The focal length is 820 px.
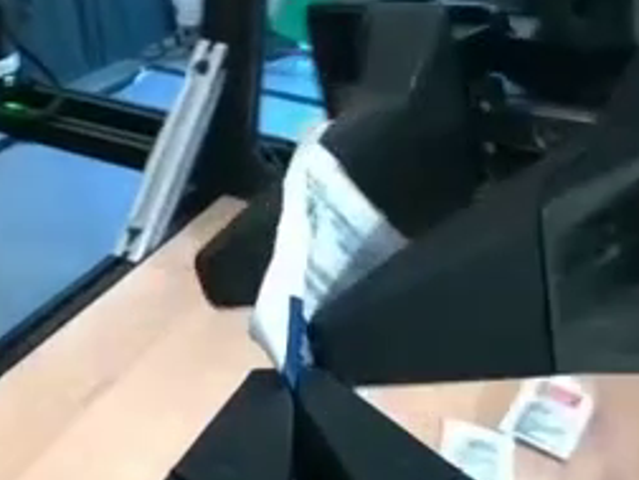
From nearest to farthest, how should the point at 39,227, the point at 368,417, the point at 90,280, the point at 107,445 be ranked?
1. the point at 368,417
2. the point at 107,445
3. the point at 90,280
4. the point at 39,227

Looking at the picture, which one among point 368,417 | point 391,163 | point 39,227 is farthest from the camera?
point 39,227

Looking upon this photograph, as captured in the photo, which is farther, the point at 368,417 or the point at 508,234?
the point at 508,234

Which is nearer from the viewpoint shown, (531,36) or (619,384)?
(531,36)

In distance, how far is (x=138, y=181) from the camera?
1.952 feet

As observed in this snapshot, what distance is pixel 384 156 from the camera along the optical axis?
0.167m

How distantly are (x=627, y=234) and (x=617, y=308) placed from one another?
0.039ft

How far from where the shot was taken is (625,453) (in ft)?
1.303

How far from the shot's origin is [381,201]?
16.8cm

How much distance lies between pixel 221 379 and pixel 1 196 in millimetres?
2099

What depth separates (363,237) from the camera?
140 mm

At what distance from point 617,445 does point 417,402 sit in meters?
0.093

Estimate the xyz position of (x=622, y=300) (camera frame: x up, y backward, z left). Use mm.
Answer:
(-10, -138, -48)

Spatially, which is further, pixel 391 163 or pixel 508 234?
pixel 391 163

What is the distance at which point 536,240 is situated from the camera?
0.411ft

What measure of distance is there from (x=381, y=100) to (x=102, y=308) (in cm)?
31.5

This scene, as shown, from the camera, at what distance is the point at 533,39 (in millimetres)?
181

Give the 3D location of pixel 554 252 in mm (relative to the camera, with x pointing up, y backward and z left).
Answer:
(-2, -127, -34)

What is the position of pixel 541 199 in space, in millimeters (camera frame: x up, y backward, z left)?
(6, -126, -32)

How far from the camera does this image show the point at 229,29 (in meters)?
0.531

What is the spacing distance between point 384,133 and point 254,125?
0.404 metres

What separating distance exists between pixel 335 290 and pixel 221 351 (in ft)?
1.016

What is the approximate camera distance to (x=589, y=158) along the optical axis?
13.1 centimetres
